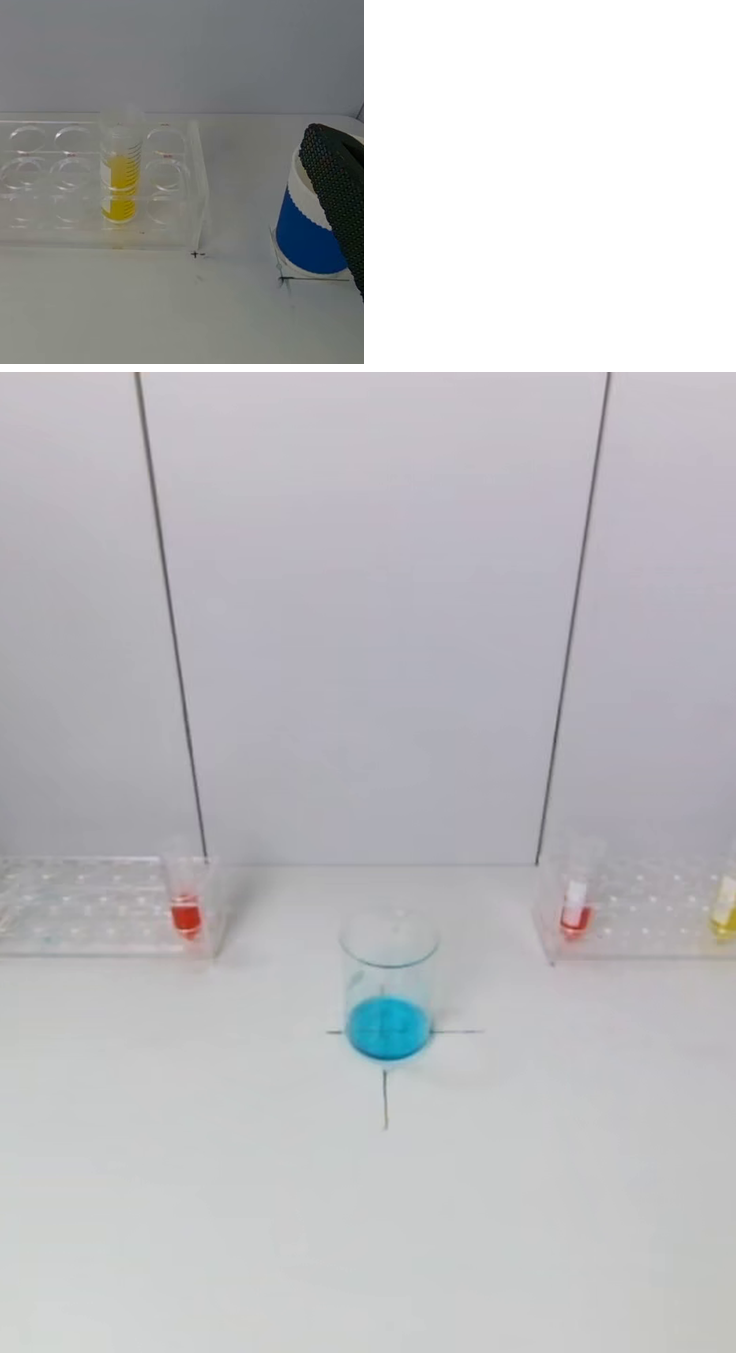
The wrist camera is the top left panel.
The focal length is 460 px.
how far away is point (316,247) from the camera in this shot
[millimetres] 342 mm
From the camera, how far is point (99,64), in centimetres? 44.1 cm
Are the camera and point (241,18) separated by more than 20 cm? yes
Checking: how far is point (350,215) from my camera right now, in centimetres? 11.0 cm
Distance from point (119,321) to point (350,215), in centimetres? 25.3 cm
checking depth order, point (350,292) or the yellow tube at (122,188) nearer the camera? the yellow tube at (122,188)
